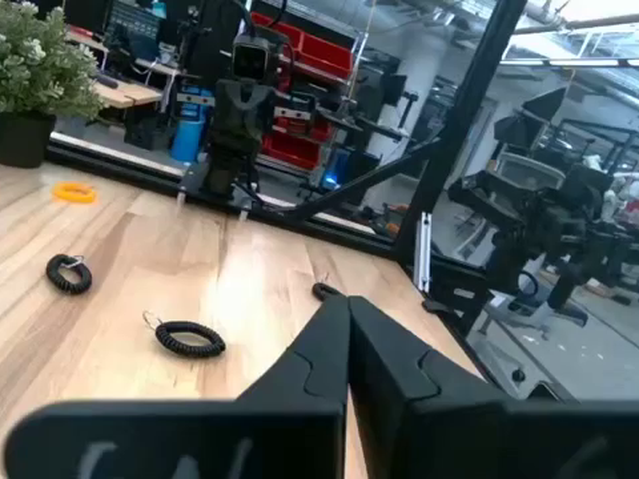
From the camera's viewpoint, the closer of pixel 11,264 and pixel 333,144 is pixel 11,264.
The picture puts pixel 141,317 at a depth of three hundred ninety-nine millimetres.
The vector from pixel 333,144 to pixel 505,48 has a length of three thousand eight hundred sixty-eight millimetres.
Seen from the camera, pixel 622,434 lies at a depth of thirty-five millimetres.
